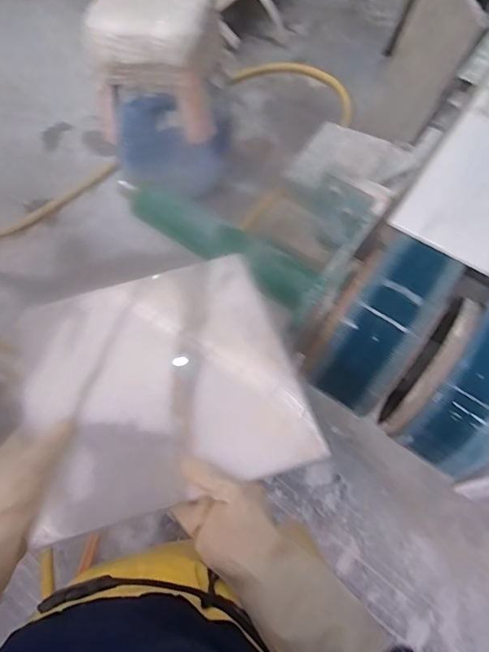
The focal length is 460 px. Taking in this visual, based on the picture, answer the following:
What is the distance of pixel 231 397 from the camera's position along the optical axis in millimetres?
509

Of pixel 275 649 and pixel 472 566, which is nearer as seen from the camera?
pixel 275 649

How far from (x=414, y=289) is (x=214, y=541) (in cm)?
48.5

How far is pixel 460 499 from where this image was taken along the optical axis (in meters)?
1.25

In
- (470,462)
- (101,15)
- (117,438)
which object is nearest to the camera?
(117,438)

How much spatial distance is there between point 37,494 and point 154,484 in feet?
0.37

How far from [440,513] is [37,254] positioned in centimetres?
150.7

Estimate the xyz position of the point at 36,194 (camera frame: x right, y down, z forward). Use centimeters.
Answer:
(-82.7, -52.1, 177.0)

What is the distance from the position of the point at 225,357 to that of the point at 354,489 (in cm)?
90.2

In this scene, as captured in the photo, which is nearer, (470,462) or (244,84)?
(470,462)

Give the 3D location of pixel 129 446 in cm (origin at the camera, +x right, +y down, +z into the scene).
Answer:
(-12.1, 12.7, 47.4)

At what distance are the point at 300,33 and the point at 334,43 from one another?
28.3 cm

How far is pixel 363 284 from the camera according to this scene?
729 mm

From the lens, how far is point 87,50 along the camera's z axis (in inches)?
45.82

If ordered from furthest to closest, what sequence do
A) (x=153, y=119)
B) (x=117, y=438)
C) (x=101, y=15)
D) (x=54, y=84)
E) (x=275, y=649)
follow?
1. (x=54, y=84)
2. (x=153, y=119)
3. (x=101, y=15)
4. (x=117, y=438)
5. (x=275, y=649)

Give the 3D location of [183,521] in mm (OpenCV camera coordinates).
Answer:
(-59, 190, 441)

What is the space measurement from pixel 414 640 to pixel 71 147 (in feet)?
6.41

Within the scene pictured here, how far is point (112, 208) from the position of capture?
1648mm

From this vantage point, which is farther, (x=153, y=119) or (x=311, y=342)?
(x=153, y=119)

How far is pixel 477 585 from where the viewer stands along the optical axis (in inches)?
47.52

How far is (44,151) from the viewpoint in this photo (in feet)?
5.81

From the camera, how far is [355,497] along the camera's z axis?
1.26m

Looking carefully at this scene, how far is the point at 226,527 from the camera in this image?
432 millimetres
